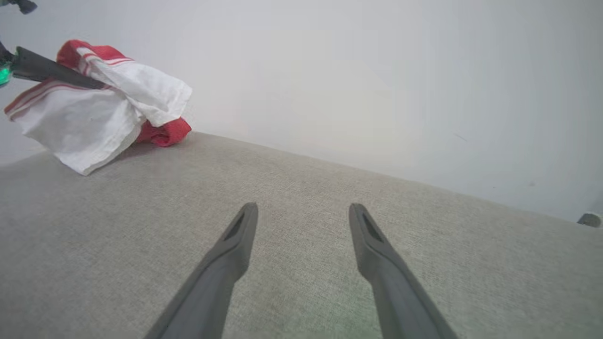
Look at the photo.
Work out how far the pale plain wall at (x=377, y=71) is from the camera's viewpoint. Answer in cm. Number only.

43.7

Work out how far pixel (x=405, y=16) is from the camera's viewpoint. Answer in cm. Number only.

38.2

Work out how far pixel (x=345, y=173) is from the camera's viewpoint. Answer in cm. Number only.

31.2

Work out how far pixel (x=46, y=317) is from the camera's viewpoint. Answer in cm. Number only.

14.3

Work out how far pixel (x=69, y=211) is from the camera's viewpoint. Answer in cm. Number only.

23.4

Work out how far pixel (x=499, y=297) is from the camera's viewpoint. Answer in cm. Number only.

15.7

